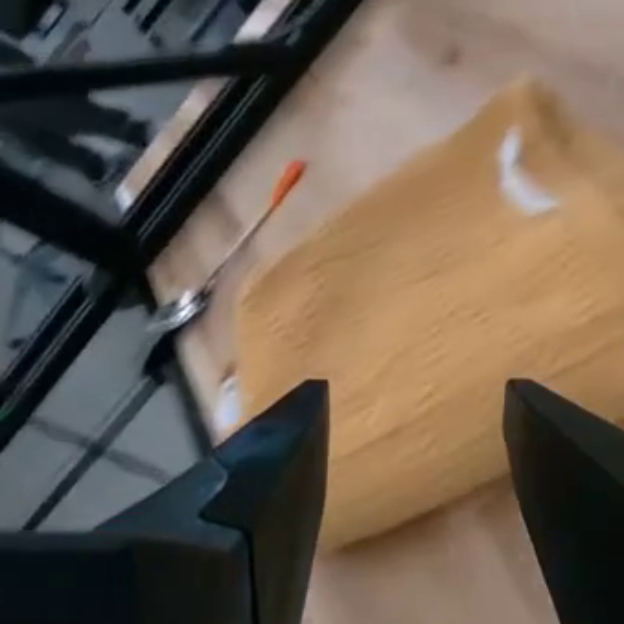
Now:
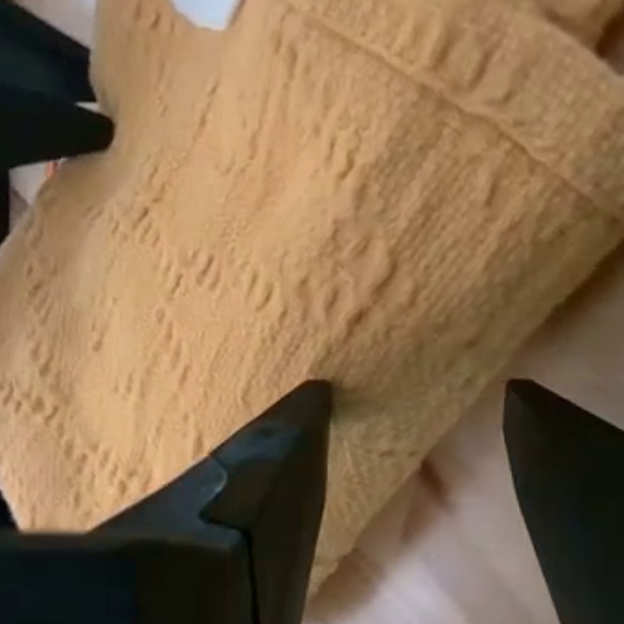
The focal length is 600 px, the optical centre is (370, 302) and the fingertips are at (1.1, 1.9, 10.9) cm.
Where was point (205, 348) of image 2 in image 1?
[461, 352]
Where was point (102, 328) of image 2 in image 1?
[368, 314]
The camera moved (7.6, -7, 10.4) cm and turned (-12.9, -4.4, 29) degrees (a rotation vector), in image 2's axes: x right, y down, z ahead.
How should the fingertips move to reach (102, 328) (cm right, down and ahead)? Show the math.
Same point in image 1: (368, 314)
Lens distortion: small
Corrected for the turn = (368, 314) rotated by (12.9, 4.4, -29) degrees = (385, 171)
Parallax in x = 385 - 102 = 283 px
Pixels from centre = 385 - 370 = 15 px
Depth = (focal length · move right - pixels from centre · move ahead) / parallax = (600 · 7.6 - 15 · 10.4) / 283 = (4560 - 156) / 283 = 4404 / 283 = 15.6 cm
Right of the camera = (x - centre x) · depth / focal length = (102 - 370) · 15.6 / 600 = -7.0 cm
Down from the camera = (y - centre y) · depth / focal length = (328 - 302) · 15.6 / 600 = 0.7 cm
From the fingertips = (right, down, depth) - fingertips = (-7.0, 0.7, 15.6) - (1.1, 1.9, 10.9) = (-8.1, -1.2, 4.7) cm
Would the fingertips close on that exact spot? no
